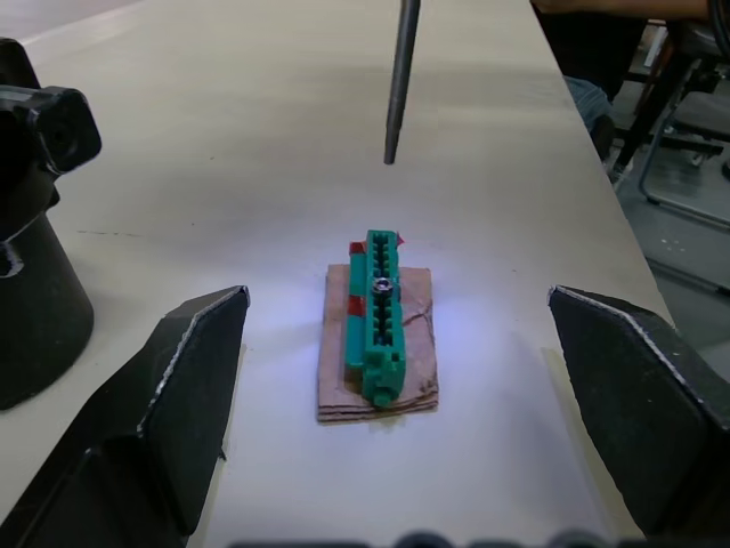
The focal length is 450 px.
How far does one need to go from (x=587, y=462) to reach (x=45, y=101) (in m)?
0.121

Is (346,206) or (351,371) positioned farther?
(346,206)

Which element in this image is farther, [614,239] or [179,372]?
[614,239]

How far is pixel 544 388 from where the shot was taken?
10.7 cm

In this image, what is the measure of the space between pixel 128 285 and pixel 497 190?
0.136 metres

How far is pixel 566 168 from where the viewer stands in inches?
7.73

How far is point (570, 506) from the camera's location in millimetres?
86

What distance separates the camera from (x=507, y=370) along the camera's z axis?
11.0cm

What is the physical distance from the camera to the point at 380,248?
0.417 feet

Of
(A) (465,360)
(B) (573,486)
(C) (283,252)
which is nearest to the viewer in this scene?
(B) (573,486)

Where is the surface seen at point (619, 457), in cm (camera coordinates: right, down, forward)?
(4.3, 3.1, 7.4)

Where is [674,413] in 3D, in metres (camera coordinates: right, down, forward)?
(0.044, 0.020, 0.062)

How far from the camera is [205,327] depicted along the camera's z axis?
3.05 inches

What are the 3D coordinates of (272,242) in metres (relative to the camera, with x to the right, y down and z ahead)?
(-0.031, -0.010, 0.147)

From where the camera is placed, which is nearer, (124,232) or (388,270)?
(388,270)

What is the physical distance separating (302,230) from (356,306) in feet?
0.170

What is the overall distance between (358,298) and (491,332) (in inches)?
1.47

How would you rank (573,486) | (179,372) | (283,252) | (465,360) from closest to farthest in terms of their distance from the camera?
(179,372) < (573,486) < (465,360) < (283,252)

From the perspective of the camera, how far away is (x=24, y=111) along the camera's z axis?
69mm

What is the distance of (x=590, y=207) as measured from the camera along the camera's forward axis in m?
0.172

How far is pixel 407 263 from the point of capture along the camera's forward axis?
142 mm

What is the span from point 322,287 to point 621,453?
0.084 m

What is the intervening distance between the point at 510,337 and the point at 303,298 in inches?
2.26
